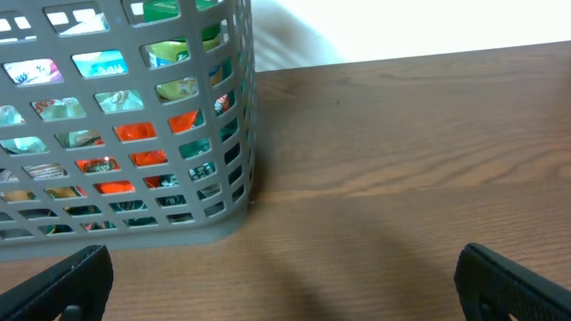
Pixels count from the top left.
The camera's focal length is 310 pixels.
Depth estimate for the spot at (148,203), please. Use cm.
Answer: The depth of the spot at (148,203) is 24.3 centimeters.
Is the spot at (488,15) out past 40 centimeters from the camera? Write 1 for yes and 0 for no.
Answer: 1
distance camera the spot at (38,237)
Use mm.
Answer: The range from the camera to the spot at (38,237) is 274 millimeters.
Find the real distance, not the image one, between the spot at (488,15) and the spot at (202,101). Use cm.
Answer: The Euclidean distance from the spot at (488,15) to the spot at (202,101) measures 59.4 centimeters.
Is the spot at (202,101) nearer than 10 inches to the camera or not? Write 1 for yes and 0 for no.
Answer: 1
